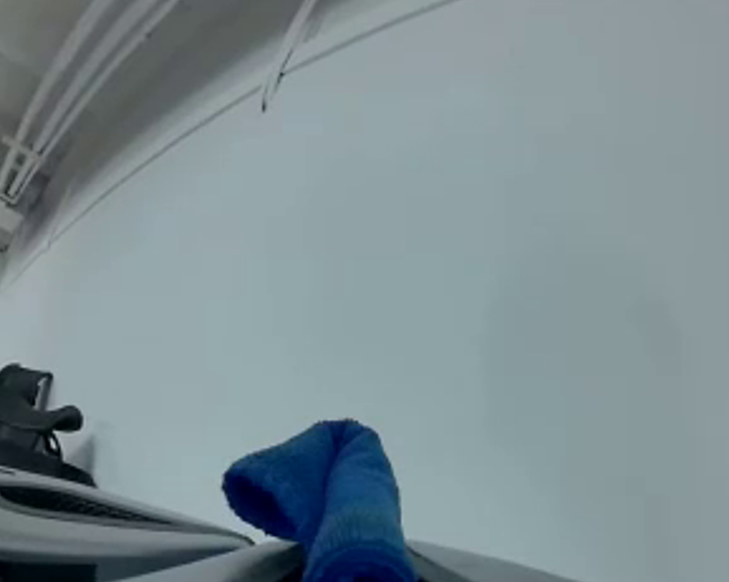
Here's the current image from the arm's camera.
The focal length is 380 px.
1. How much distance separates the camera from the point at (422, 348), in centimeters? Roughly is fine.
Around 48cm.
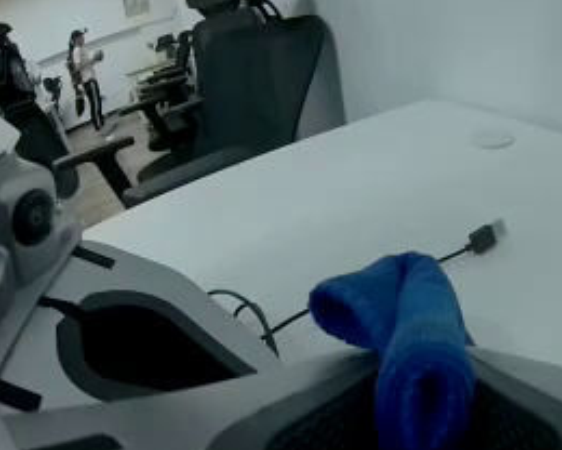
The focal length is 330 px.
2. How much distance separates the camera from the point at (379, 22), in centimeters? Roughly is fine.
Around 54cm.
